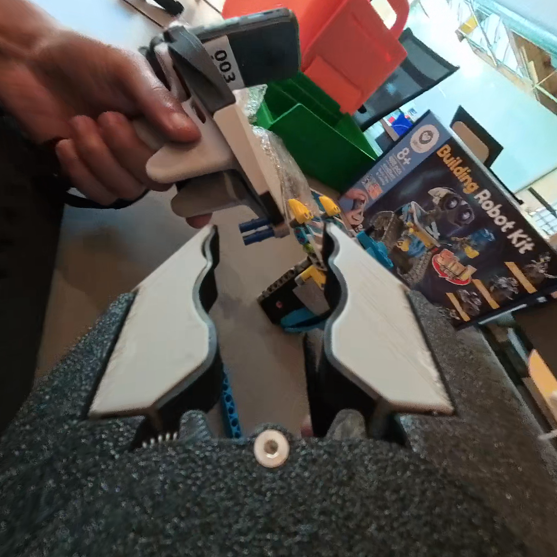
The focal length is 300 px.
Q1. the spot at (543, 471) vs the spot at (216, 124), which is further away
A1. spot at (216, 124)

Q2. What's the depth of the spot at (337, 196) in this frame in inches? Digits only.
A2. 24.5

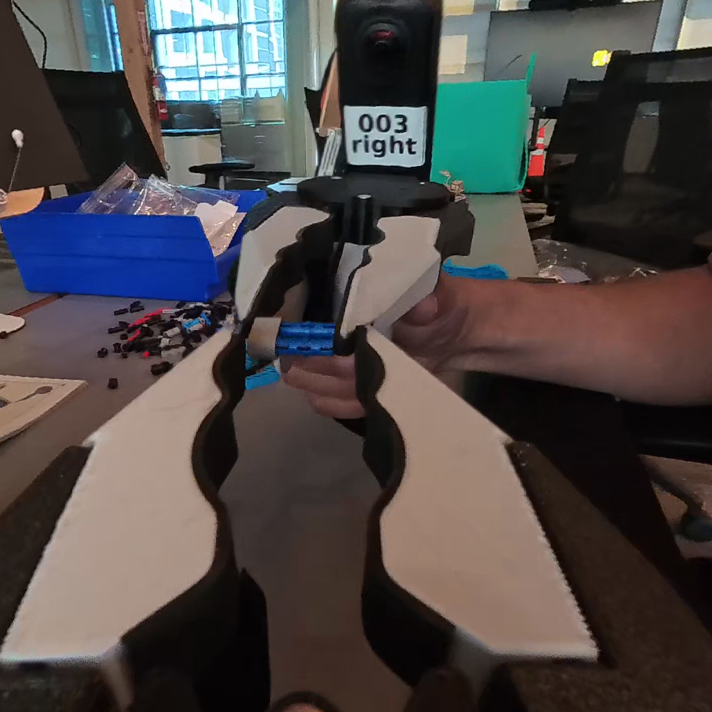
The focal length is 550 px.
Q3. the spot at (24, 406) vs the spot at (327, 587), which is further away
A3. spot at (24, 406)

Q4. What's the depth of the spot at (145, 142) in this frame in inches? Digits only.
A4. 73.0

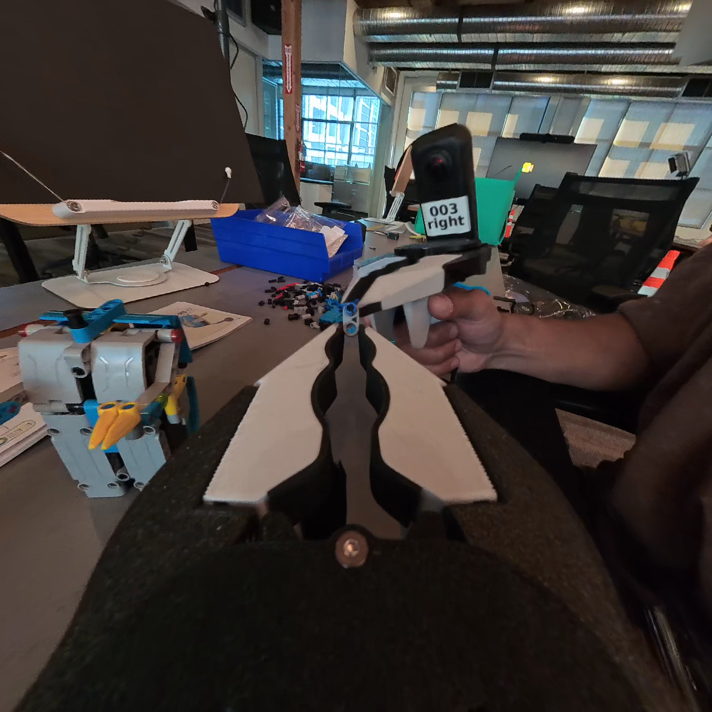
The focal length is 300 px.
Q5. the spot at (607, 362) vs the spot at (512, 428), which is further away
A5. spot at (607, 362)

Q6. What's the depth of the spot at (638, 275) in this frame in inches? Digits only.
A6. 42.1

